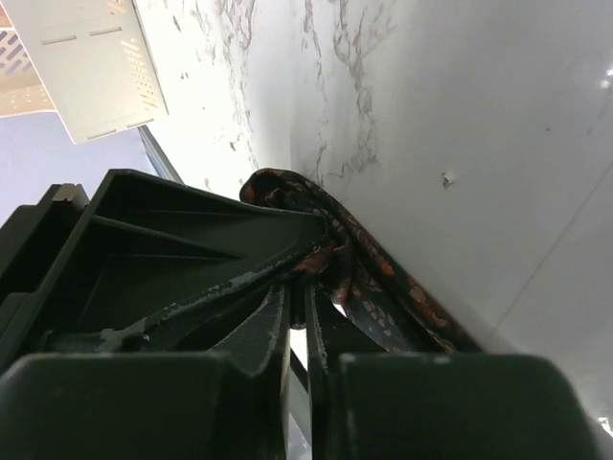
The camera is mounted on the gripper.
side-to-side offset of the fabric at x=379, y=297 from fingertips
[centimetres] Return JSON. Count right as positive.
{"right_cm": 2.7}
